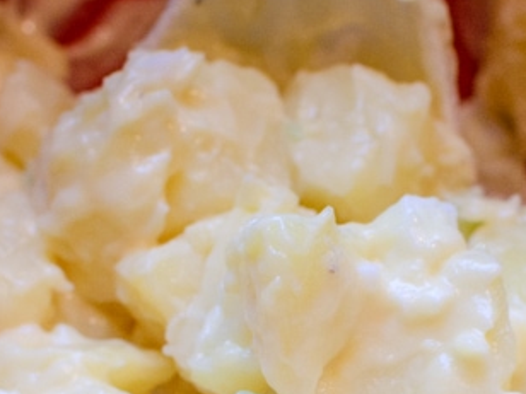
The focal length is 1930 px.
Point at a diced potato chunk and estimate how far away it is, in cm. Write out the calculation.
Location: (156, 157)
Edge pixels: (53, 234), (263, 75)
Size in the image = √((263 - 53)² + (234 - 75)²) = 263 px
Physical size ≈ 2.7 cm
Depth = focal length · physical size / size in the image = 1930 · 2.7 / 263 = 19.8 cm
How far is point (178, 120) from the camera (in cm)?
19.7
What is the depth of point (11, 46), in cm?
22.6
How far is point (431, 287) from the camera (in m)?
0.182
